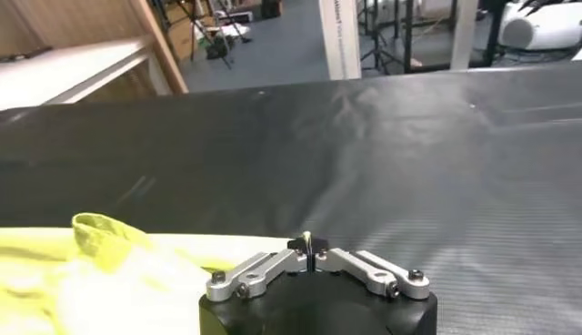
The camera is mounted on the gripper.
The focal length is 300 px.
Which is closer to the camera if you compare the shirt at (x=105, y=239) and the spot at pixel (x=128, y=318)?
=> spot at pixel (x=128, y=318)
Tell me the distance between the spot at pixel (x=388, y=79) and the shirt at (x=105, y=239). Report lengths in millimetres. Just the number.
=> 384
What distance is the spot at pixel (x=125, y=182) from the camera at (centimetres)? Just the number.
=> 35.2
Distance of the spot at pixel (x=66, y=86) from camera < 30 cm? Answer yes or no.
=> no
